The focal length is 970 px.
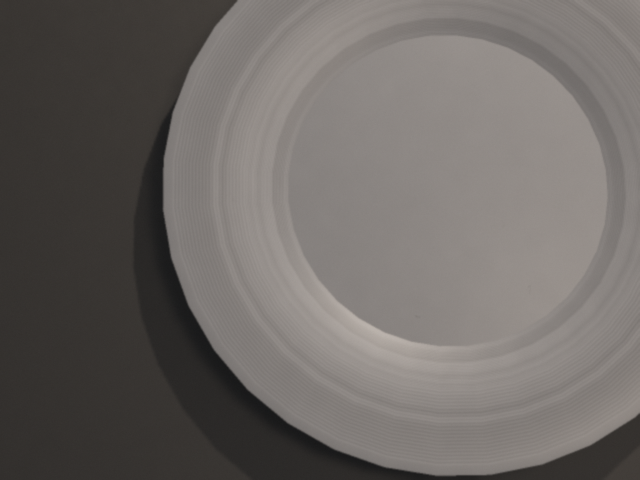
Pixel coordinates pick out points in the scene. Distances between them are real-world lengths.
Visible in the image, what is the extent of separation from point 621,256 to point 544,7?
0.303 feet

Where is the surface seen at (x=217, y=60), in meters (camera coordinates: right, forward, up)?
(-0.036, 0.339, 0.063)

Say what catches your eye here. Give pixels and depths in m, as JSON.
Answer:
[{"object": "plate", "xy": [418, 222], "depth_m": 0.338}]

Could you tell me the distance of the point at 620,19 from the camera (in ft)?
1.122

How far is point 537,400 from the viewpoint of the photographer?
12.60 inches

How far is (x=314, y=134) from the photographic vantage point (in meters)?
0.344

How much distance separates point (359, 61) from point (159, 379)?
0.133m

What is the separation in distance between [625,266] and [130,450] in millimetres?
180

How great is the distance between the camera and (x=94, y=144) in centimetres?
34.8

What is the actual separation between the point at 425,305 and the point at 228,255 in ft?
0.229

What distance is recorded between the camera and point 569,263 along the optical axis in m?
0.335

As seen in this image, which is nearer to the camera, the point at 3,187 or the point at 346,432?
the point at 346,432

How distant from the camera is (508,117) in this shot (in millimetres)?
345

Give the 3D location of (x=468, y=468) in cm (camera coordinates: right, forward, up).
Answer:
(4.8, 31.3, -7.4)

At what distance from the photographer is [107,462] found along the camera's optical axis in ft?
1.078

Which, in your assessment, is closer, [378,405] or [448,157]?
[378,405]

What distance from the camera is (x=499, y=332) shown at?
331 mm
